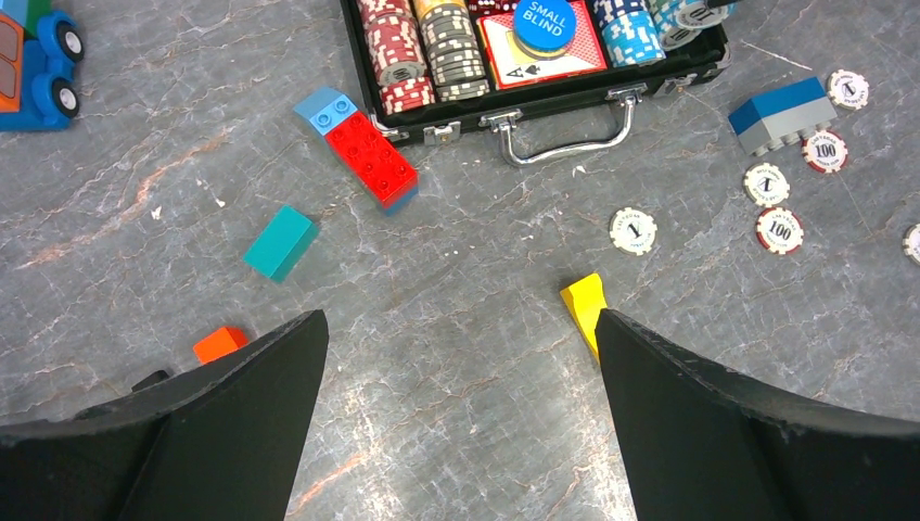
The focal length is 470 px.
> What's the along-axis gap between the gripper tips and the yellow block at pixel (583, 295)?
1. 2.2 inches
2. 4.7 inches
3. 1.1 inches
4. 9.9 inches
2
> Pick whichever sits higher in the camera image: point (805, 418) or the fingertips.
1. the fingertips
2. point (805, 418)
1
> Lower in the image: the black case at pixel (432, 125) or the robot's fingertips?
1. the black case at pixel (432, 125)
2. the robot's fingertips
2
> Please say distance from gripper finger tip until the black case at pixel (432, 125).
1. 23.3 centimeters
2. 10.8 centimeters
1
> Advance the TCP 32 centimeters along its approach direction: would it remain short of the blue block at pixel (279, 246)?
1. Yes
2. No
2
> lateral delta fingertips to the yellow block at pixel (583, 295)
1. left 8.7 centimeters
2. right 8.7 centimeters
2
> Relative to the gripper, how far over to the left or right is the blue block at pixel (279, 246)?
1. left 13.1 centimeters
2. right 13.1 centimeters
1
